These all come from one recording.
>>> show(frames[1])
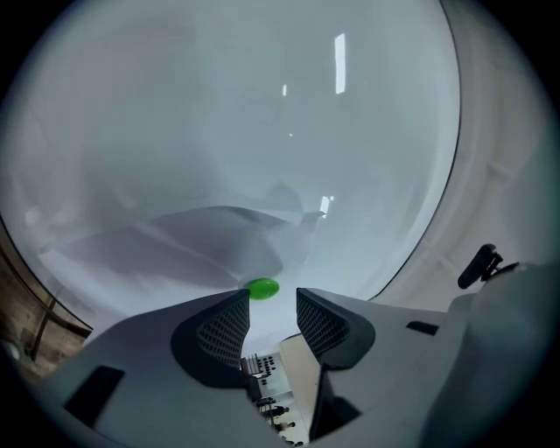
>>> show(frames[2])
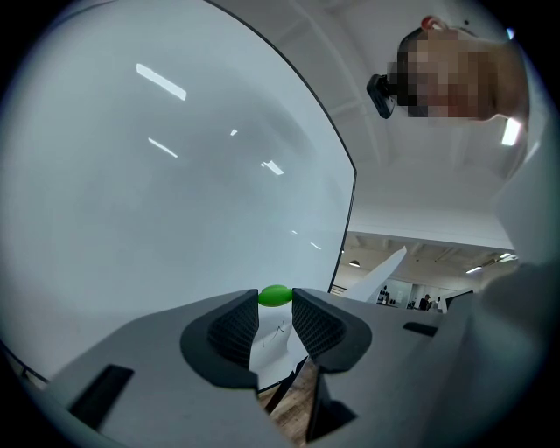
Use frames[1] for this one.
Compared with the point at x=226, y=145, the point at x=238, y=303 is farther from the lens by 4.2 cm.
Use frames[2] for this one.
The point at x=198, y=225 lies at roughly 14.1 cm from the camera.
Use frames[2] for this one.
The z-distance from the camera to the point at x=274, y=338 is 23.2 cm.
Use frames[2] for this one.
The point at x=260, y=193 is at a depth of 19.6 cm.
